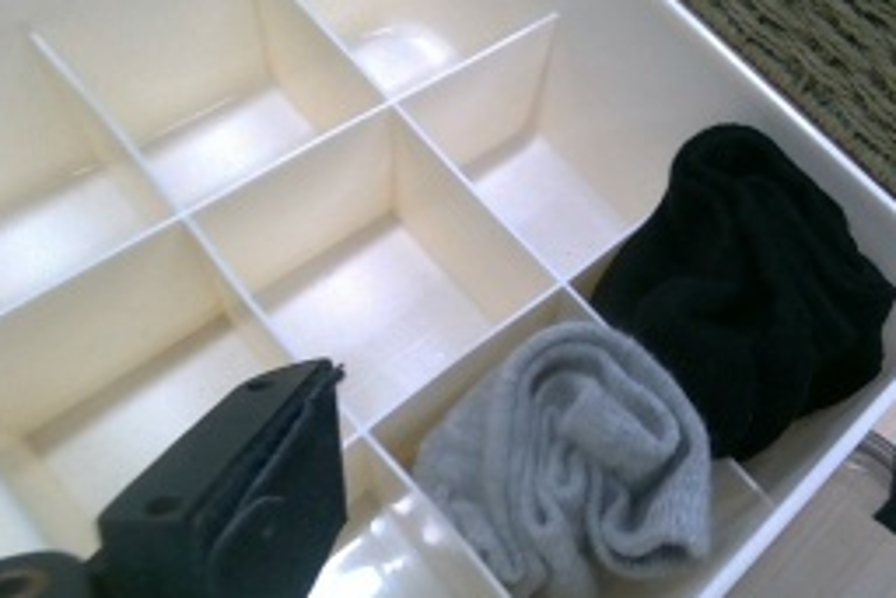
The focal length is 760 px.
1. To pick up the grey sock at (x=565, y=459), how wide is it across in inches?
2 inches
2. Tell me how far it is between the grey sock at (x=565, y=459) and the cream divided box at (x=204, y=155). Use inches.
6 inches
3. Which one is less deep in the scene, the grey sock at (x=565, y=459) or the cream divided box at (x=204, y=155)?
the grey sock
